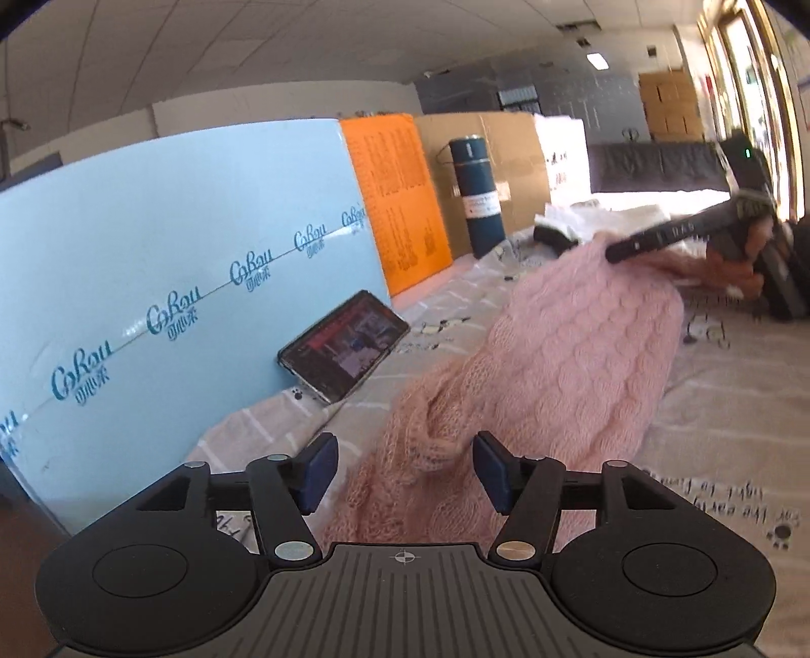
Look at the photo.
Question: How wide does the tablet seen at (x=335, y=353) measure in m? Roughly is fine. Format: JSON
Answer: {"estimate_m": 0.07}

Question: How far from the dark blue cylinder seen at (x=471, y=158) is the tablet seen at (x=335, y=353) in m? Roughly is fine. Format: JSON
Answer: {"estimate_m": 0.41}

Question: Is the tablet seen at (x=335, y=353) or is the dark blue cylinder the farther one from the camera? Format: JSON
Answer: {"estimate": "dark blue cylinder"}

